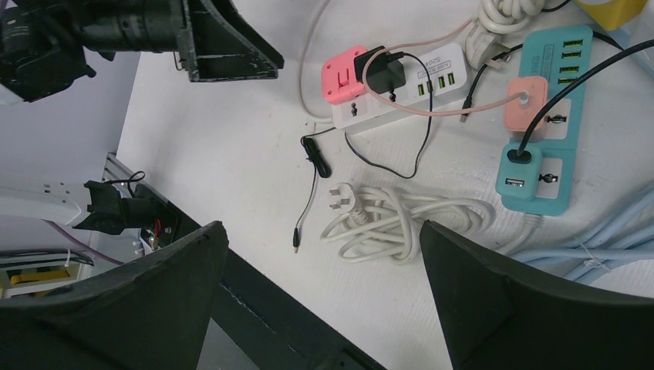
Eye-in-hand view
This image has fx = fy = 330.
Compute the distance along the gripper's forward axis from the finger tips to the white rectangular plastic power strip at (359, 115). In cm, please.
22.8 cm ahead.
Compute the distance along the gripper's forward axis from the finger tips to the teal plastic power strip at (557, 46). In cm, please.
18.4 cm ahead.
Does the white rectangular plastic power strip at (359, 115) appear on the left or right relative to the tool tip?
Right, I think.
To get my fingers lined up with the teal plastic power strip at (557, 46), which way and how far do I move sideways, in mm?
Close to 192 mm to the right.
